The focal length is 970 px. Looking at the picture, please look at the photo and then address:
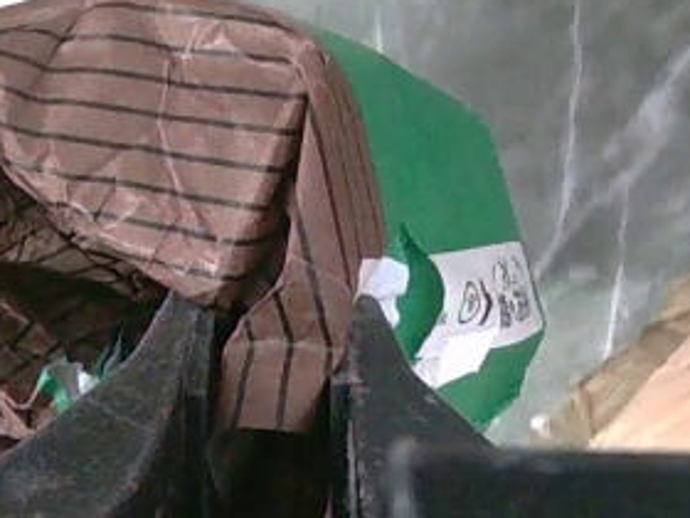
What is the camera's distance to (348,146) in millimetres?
139

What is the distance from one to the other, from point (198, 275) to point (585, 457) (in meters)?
0.096

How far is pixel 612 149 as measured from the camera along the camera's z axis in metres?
0.310

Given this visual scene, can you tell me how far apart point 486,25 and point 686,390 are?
7.02 inches

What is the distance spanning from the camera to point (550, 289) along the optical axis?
12.41 inches

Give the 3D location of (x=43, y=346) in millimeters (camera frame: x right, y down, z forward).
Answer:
(-46, 13, 146)

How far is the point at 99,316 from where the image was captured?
14.9cm

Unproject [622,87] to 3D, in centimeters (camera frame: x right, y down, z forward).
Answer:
(8.9, -5.5, 31.0)

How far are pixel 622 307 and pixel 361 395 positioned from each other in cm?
22.0

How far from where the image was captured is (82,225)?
0.435 ft

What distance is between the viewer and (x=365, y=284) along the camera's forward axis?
135 mm

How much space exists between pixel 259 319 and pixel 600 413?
0.106m

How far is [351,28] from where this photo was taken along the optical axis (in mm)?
363

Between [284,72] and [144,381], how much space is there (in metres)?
0.052

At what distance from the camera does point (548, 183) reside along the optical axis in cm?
31.9

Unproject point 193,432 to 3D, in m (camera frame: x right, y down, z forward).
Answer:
(-0.014, 0.016, 0.092)

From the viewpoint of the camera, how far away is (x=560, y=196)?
1.039 ft
